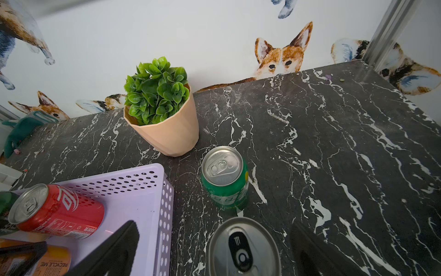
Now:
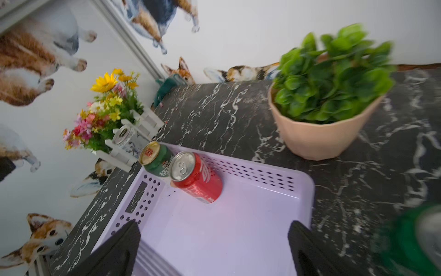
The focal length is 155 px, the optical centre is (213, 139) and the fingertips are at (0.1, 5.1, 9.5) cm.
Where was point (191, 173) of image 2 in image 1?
[42, 205]
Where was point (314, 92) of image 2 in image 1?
[148, 102]
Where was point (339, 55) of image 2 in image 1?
[155, 75]
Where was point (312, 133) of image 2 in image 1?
[157, 132]
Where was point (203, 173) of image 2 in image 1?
[65, 200]
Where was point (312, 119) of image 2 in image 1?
[155, 122]
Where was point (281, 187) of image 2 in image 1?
[150, 186]
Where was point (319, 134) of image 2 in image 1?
[162, 132]
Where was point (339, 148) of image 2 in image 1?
[185, 140]
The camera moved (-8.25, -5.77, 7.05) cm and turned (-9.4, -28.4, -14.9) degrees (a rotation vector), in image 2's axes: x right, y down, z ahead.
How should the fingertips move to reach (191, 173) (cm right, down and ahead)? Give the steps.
Match in image 1: (42, 205)
Lens distortion: small
With the camera's turn undone = (42, 205) rotated by (9.4, 28.4, 14.9) degrees = (156, 139)
Parallax in x = 156 - 191 = -35 px
Pixels from centre = 156 - 213 = -57 px
Depth = (focal length × move right - pixels from centre × move ahead) / parallax = (155 × (-8.25) - (-57) × 7.05) / (-35) = (-1278.75 - (-401.85)) / (-35) = -876.9 / (-35) = 25.1 cm
Right of the camera ≈ -3.6 cm
Down from the camera ≈ 5.0 cm
From the fingertips = (right, down, depth) - fingertips = (-3.6, 5.0, 25.1) - (0.1, 5.1, 9.5) = (-3.7, -0.1, 15.6) cm
Is that point where the fingertips would close? no
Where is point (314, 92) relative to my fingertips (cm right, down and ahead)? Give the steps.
Match in image 1: (148, 102)
Lens distortion: small
With the camera's turn undone = (148, 102) rotated by (9.4, 28.4, 14.9) degrees = (241, 71)
Parallax in x = 241 - 314 = -73 px
Pixels from centre = 241 - 213 = 28 px
Depth = (focal length × move right - pixels from centre × move ahead) / parallax = (155 × (-8.25) - 28 × 7.05) / (-73) = (-1278.75 - 197.4) / (-73) = -1476.15 / (-73) = 20.2 cm
Right of the camera ≈ 13.2 cm
Down from the camera ≈ -5.8 cm
From the fingertips = (right, down, depth) - fingertips = (13.2, -5.8, 20.2) - (0.1, 5.1, 9.5) = (13.1, -10.9, 10.7) cm
Is that point where the fingertips would close? no
